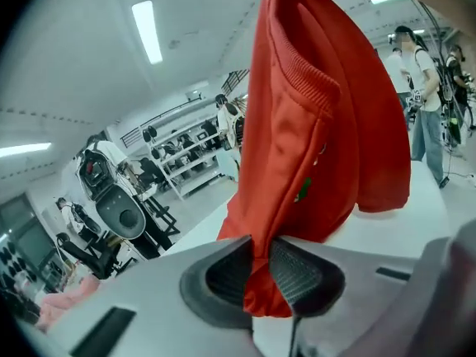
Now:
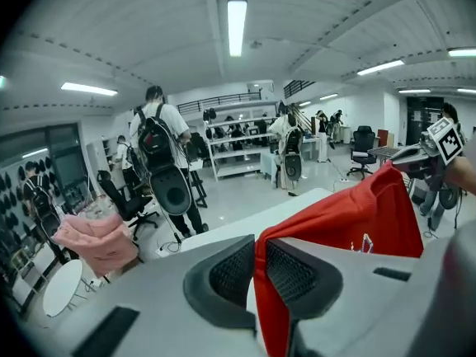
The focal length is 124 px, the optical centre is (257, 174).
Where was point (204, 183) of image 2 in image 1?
[170, 209]
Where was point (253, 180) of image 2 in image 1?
[220, 186]
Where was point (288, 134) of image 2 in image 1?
[234, 125]
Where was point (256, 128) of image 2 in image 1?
[204, 131]
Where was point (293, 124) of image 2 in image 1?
[235, 112]
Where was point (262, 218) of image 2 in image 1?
[209, 225]
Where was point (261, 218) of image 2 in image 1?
[207, 226]
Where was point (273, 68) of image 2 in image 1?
[203, 66]
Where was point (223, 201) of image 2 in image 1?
[195, 218]
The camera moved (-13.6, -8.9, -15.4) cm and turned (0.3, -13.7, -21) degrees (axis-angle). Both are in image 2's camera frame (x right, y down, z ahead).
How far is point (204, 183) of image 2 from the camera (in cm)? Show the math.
Same point in image 1: (170, 209)
Lens distortion: too large to triangulate
Depth by eye ≈ 313.3 cm
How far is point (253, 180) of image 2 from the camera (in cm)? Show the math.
Same point in image 1: (220, 186)
Lens distortion: small
With the camera's turn undone = (220, 186) rotated by (-0.3, 13.7, 21) degrees = (248, 178)
Disparity in x = 248 − 253 = -5 px, too small to triangulate
Depth by eye ≈ 293.6 cm
